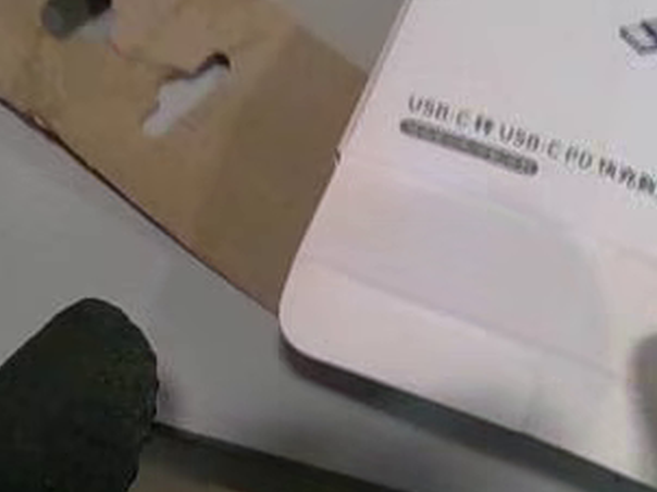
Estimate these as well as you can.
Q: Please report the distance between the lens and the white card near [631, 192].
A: about 13.5 cm
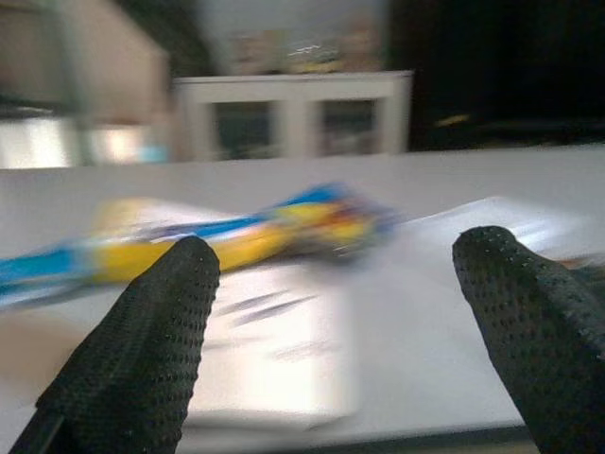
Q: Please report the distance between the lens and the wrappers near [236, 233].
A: about 36.4 cm
